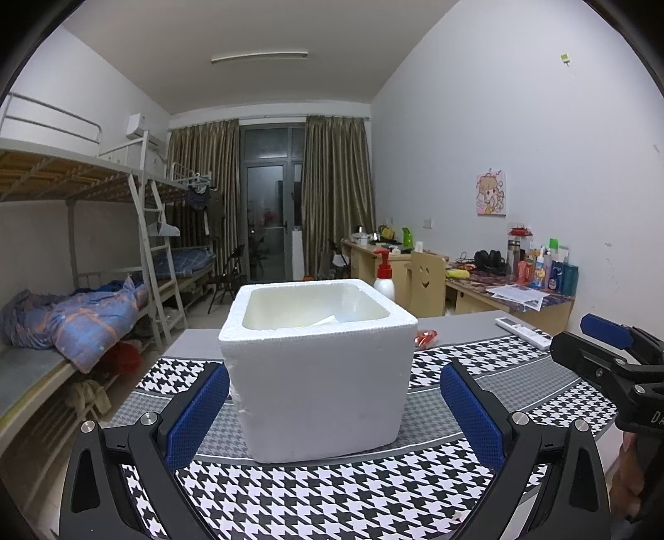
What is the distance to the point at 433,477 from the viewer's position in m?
0.200

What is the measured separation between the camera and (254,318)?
304mm

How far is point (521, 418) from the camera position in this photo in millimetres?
61

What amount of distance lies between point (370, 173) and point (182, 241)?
3.143 metres

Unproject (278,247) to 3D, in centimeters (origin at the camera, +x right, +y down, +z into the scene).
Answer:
(-88.0, -66.2, 394.9)

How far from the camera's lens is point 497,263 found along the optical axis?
127.3 cm

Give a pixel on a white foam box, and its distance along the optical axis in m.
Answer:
(320,374), 0.205 m

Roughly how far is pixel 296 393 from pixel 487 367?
376 millimetres

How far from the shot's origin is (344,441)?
0.234m

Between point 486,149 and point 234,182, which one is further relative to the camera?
point 234,182

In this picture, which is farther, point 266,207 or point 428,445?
point 266,207

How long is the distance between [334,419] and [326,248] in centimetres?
352.8

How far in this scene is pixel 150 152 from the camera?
2610 mm

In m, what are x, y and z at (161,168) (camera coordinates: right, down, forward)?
(-2.720, -1.900, 3.030)

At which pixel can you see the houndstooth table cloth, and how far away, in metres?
[332,499], 0.186 metres

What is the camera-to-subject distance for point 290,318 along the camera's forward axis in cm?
34.7

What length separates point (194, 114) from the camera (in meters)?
2.994

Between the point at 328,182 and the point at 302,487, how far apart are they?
390.0 cm

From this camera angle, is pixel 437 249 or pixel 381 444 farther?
pixel 437 249
